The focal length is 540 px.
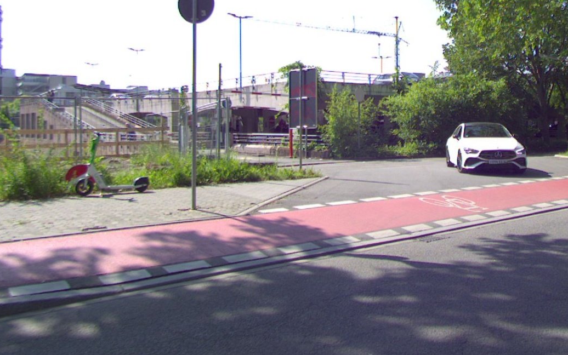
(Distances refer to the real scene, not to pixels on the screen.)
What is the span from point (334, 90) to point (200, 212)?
70.3 ft

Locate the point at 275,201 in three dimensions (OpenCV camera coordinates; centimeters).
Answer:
(-13, 39, 971)

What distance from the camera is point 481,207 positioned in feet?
30.9

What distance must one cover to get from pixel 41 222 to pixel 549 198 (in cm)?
884

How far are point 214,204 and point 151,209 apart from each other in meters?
0.97

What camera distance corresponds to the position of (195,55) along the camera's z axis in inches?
338

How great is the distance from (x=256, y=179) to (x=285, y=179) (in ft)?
2.30

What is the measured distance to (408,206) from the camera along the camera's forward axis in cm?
931

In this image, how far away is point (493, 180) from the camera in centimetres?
1265

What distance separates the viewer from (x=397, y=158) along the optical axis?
22.7 metres

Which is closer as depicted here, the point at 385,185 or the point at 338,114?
the point at 385,185

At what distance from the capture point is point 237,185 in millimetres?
11927

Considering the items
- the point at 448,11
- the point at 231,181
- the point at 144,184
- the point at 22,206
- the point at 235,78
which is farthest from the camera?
the point at 235,78

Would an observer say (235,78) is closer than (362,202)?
No

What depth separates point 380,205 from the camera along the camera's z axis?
9.34 metres

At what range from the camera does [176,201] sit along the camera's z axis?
9611 mm

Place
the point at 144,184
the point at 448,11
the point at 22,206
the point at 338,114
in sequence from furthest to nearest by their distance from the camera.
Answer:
the point at 338,114
the point at 448,11
the point at 144,184
the point at 22,206

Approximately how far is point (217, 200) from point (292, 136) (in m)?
18.1

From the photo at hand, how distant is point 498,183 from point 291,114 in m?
5.63

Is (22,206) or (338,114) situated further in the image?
(338,114)

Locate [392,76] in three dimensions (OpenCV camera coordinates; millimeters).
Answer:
(6459, -5775, 31565)

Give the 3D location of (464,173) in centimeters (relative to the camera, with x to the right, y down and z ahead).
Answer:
(479, -6, 1407)

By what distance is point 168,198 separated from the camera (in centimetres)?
1016
